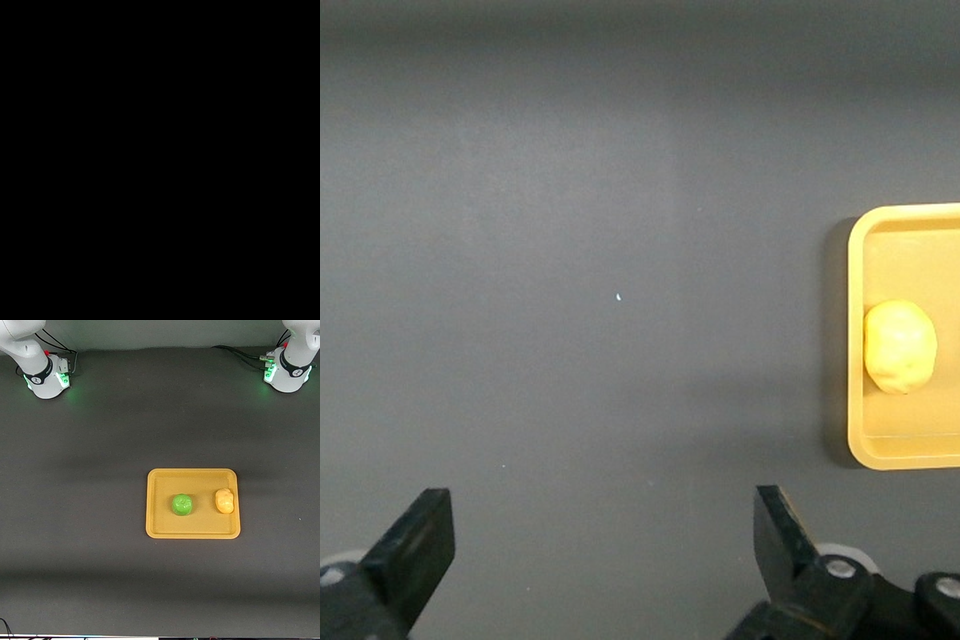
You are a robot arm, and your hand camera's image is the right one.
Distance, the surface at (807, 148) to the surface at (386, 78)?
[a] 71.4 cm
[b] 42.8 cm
[b] 42.8 cm
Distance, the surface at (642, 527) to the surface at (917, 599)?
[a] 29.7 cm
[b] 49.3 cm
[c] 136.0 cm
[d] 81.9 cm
[b] 49.3 cm
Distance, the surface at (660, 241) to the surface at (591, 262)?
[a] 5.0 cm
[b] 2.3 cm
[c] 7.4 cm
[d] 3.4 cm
[c] 7.4 cm
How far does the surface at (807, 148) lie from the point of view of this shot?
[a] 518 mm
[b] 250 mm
[a] 518 mm
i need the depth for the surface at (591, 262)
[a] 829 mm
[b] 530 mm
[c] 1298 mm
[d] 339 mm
[b] 530 mm
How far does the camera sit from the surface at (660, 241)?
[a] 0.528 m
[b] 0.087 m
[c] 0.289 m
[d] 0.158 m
[a] 0.528 m
